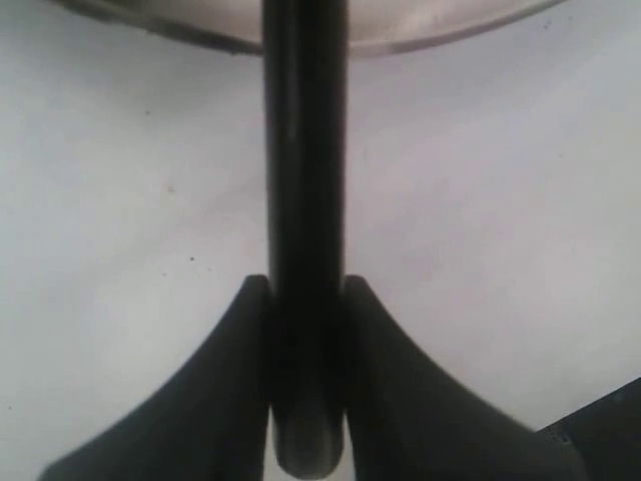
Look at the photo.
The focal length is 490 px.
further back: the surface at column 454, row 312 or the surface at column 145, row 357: The surface at column 454, row 312.
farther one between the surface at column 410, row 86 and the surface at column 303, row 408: The surface at column 410, row 86.
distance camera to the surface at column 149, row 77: 11.5 centimeters.
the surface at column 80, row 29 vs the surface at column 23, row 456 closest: The surface at column 80, row 29.
